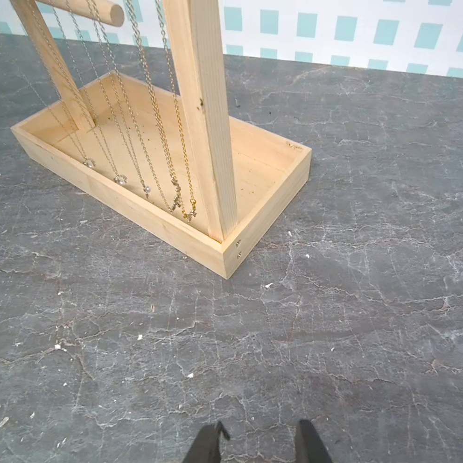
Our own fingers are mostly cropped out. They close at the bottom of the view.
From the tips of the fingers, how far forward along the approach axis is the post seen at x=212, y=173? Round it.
16 centimeters along the approach axis.
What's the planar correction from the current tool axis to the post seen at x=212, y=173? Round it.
Move the gripper 3 centimeters to the left and 5 centimeters up.
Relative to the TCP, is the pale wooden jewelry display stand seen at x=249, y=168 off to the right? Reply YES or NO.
NO
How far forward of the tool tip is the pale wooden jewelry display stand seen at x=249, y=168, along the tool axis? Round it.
31 centimeters ahead.
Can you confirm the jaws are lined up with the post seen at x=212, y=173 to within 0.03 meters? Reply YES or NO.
NO
